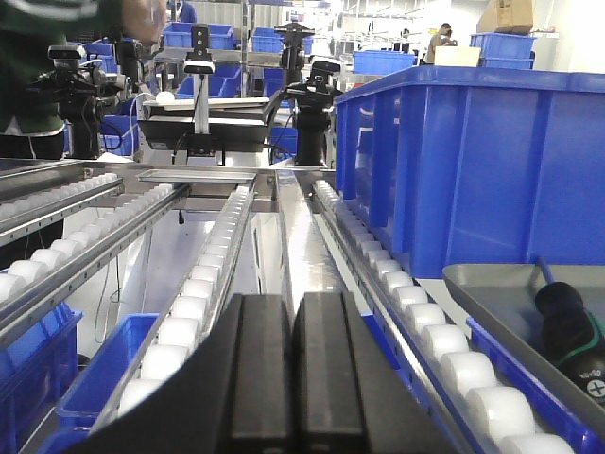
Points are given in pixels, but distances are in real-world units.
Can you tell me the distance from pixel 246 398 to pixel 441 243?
0.333 metres

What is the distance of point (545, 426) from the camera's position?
21.7 centimetres

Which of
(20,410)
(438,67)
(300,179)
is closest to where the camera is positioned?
(438,67)

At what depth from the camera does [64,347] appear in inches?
41.02

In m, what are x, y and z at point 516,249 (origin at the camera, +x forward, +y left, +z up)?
(0.382, -0.182, -0.037)

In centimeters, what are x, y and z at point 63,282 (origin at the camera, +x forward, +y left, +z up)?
(45.0, 22.0, -7.5)

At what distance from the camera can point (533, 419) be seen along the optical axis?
21.8 cm

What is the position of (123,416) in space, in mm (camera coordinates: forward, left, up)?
(69, 25, -31)

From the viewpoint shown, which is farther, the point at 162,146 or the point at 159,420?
the point at 162,146

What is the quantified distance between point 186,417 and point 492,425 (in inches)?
7.64

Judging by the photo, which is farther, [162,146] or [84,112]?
[162,146]

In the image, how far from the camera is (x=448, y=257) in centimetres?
37.9

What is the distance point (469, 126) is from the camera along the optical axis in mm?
361

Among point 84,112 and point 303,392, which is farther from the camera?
point 84,112

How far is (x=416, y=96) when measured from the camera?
0.375 metres

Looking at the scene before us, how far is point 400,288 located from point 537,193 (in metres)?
0.130

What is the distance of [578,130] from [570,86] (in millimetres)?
38

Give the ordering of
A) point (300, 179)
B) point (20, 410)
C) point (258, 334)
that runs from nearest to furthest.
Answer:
point (258, 334) < point (20, 410) < point (300, 179)

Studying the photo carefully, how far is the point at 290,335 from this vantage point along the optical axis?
0.314 feet

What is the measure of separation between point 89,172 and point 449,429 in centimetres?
98.9

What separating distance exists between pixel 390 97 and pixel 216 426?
1.411ft

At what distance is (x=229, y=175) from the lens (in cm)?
103.7

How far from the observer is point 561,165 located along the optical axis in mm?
369
